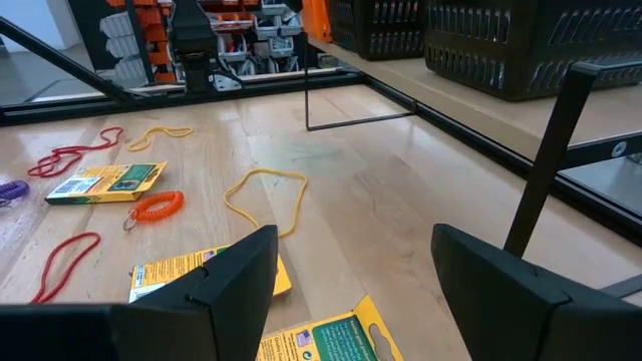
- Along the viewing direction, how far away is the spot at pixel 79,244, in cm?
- approx. 31.5 cm
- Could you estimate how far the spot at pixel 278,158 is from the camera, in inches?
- approx. 18.1 in
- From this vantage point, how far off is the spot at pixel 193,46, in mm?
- approx. 614 mm
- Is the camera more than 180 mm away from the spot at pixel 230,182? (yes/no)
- yes
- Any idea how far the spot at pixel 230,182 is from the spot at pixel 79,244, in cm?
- approx. 16.5 cm
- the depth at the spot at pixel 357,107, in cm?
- approx. 63.3 cm
